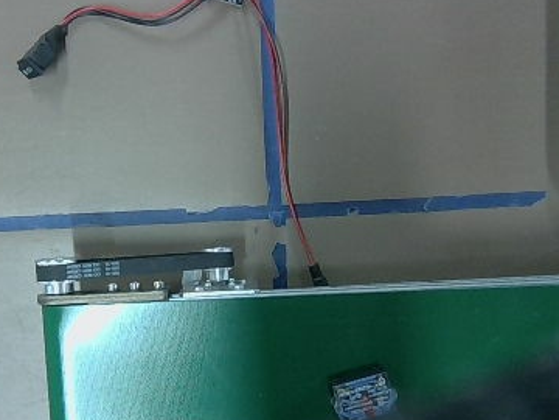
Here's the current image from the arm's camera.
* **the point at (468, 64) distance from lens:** 0.515 m
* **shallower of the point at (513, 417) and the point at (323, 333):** the point at (513, 417)
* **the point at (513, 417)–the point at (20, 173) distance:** 0.379 m
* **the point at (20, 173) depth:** 0.493 m
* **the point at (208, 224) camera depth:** 0.504 m
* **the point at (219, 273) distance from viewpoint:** 0.461 m
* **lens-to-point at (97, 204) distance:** 0.497 m
